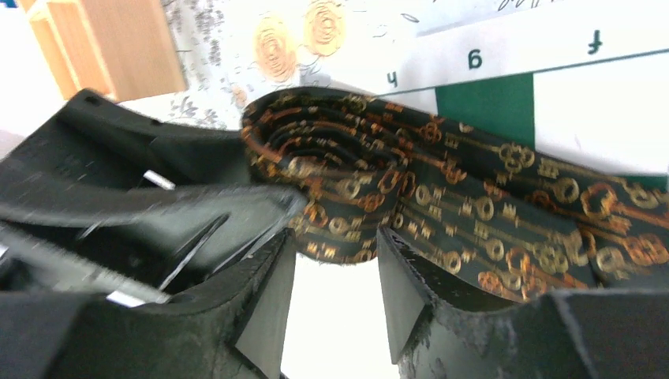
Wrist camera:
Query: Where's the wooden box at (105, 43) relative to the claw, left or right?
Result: left
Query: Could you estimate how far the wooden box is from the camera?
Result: 22.6cm
